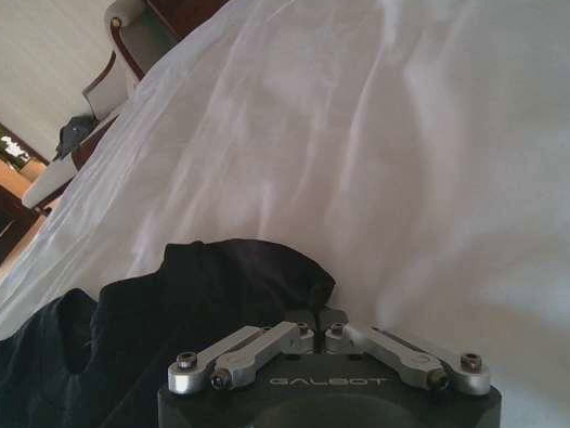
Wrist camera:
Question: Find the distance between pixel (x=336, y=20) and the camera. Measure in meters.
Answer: 0.471

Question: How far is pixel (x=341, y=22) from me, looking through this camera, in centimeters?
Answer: 45.6

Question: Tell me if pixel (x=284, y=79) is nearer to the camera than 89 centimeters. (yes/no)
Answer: yes

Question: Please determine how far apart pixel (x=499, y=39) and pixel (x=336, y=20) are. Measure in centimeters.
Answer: 26.0

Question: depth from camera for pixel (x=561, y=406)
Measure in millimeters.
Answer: 126

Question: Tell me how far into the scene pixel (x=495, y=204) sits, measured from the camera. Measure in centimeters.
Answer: 18.4

